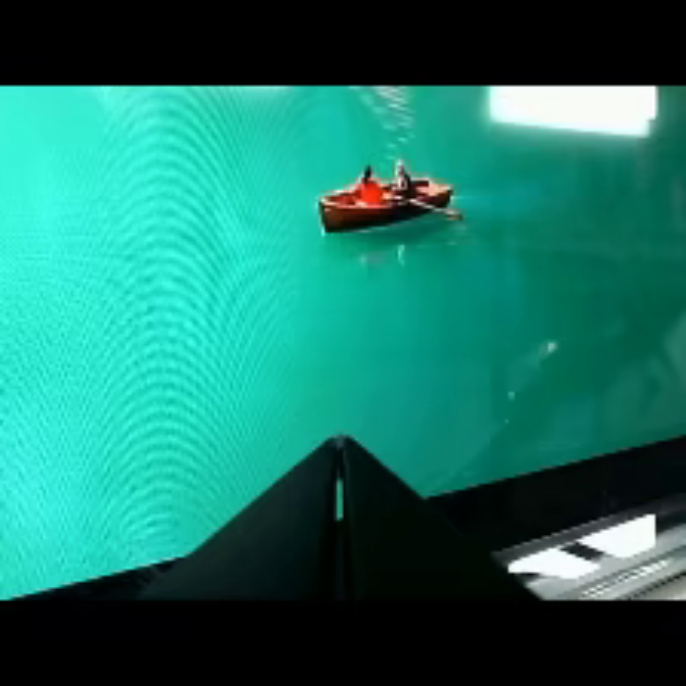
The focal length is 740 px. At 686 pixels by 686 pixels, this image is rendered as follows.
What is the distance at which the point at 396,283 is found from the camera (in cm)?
36.3

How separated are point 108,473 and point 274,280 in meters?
0.108

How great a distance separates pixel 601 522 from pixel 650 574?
0.070 metres

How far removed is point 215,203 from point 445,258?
0.130 m

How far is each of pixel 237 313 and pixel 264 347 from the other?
0.066ft

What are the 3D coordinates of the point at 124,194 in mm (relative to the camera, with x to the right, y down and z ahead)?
(-76, -63, 287)

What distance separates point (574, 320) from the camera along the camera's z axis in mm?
437

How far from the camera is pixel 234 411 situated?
1.046 ft

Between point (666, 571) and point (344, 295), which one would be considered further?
point (666, 571)

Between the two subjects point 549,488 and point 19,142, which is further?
point 549,488

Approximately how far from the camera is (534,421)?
423 millimetres

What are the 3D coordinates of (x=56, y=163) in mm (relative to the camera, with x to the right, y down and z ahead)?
(-98, -71, 274)

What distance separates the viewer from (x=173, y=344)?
30.2cm

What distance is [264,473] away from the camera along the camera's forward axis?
329mm

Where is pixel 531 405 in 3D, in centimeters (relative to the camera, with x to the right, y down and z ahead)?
(12.1, 2.9, 42.1)

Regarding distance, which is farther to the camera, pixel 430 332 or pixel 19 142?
pixel 430 332

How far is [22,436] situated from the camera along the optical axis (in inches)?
10.72

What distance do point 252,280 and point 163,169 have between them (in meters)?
0.059

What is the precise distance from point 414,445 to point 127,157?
0.642 feet

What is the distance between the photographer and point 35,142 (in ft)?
0.886

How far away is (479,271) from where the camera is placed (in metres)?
0.393
